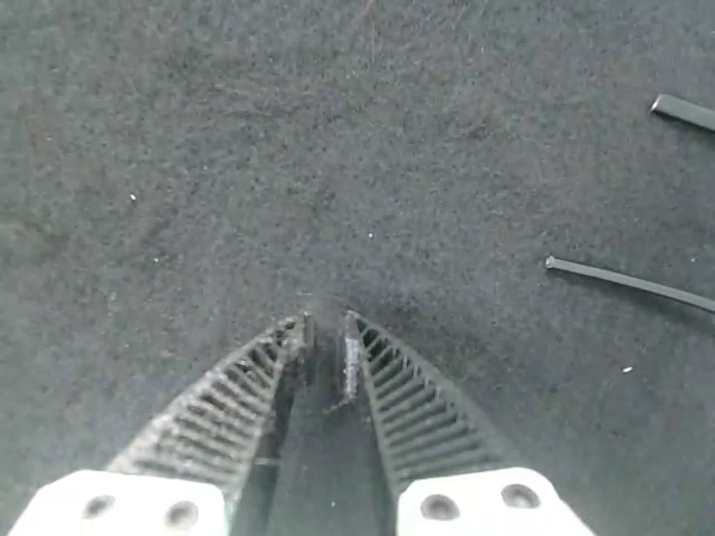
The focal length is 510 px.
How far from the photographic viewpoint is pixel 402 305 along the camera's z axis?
14.2cm

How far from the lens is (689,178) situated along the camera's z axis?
0.504 feet

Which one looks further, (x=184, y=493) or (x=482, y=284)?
(x=482, y=284)

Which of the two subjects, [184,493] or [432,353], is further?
[432,353]

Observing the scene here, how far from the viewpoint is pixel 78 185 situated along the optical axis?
0.140 m

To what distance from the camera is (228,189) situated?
0.461ft

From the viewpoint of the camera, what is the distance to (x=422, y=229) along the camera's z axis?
142mm

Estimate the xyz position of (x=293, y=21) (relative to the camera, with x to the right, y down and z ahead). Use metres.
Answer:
(-0.017, -0.072, 0.153)

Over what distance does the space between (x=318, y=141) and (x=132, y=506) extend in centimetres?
9.9

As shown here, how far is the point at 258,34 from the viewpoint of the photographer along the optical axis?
146 millimetres

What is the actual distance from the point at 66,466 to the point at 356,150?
0.117m

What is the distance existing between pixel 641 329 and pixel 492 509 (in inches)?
4.10

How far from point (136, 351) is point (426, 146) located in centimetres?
9.8

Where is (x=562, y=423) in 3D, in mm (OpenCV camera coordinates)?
(60, 47, 146)

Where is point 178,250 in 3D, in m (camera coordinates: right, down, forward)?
(-0.048, -0.003, 0.141)

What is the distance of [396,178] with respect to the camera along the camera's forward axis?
14.2 centimetres

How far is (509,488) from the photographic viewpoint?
0.253 ft

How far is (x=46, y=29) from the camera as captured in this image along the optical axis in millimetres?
142

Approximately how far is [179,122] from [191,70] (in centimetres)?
1.4
